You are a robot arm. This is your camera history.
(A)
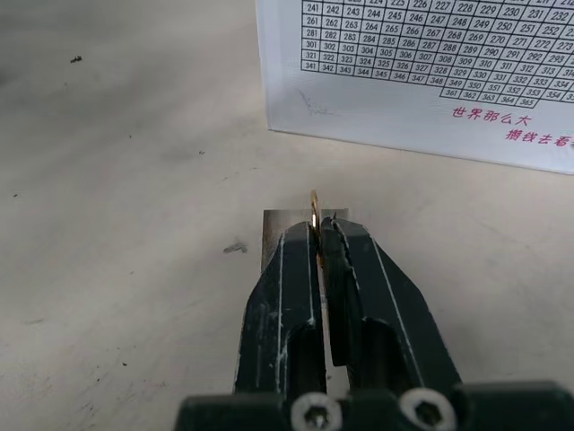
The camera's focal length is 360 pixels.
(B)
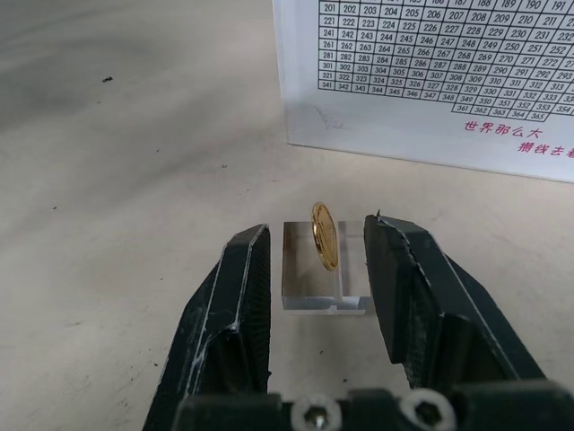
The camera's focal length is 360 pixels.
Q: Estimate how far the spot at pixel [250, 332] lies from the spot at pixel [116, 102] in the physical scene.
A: About 17.7 centimeters, straight-line.
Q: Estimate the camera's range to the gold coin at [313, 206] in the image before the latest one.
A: Depth: 11.7 centimeters.
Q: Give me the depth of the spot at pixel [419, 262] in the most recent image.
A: 7.0 centimeters.
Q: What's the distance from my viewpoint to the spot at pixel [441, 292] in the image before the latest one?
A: That's 12.0 centimeters.
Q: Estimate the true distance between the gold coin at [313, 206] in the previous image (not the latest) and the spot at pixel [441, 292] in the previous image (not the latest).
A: 5.3 centimeters
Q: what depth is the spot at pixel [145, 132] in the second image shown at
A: I'd estimate 18.1 centimeters.
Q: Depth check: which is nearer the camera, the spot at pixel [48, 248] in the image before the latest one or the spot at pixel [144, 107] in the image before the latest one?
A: The spot at pixel [48, 248] in the image before the latest one is in front.
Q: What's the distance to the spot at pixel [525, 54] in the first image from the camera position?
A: Depth: 11.2 centimeters.
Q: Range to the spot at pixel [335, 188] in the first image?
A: It's 14.5 centimeters away.
